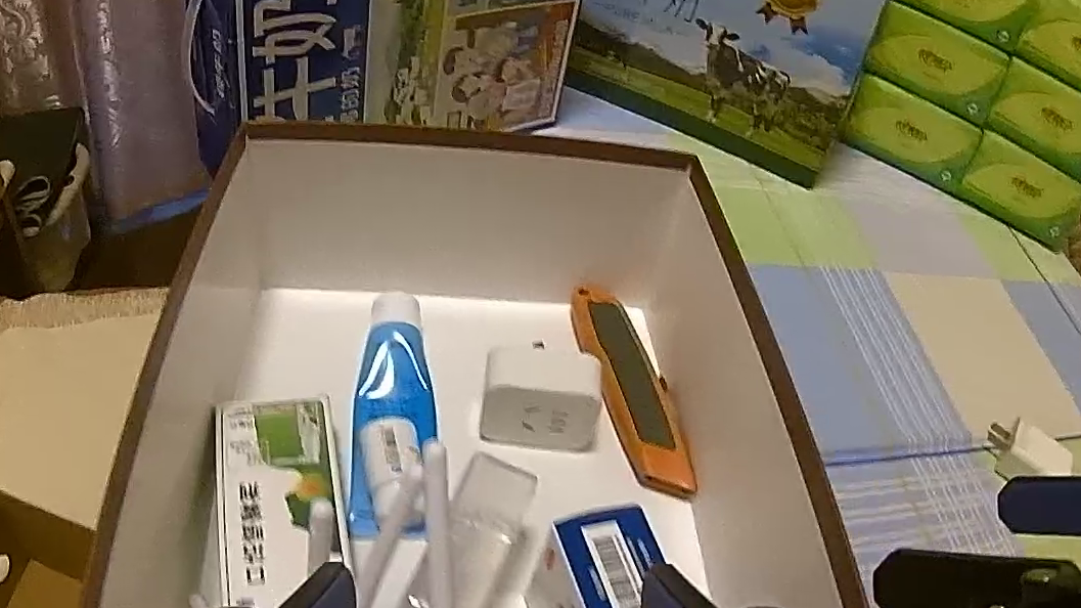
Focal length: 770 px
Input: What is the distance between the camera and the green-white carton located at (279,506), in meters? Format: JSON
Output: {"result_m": 0.318}
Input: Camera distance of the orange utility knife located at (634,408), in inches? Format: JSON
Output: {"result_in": 15.7}
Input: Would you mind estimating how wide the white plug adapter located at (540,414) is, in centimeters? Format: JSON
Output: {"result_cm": 5.8}
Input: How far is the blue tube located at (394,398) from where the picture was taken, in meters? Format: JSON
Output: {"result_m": 0.383}
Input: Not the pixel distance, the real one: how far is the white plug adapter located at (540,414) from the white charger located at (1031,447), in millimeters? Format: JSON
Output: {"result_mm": 332}
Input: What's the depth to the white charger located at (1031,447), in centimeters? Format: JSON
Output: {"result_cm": 41.2}
